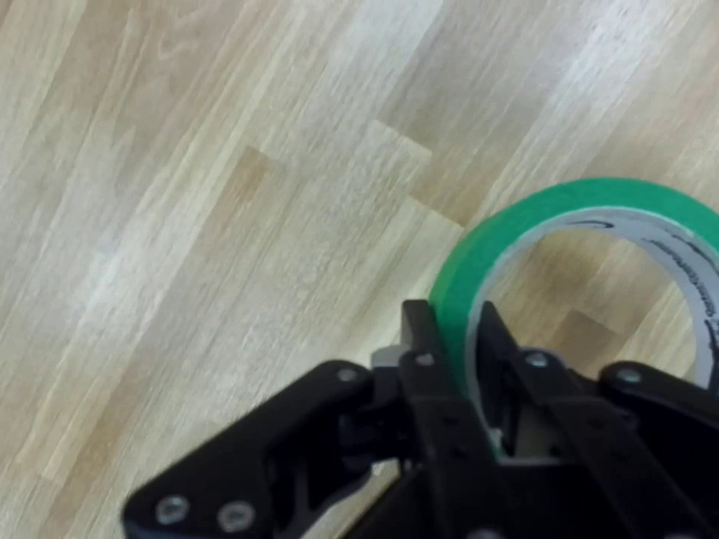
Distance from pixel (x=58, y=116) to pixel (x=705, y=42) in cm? 25.5 centimetres
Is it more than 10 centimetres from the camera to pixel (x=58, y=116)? yes
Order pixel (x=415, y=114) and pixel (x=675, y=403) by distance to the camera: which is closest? pixel (x=675, y=403)
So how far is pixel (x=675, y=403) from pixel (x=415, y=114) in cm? 14.5 centimetres
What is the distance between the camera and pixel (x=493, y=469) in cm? 8.5 centimetres
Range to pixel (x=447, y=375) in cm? 12.2 centimetres
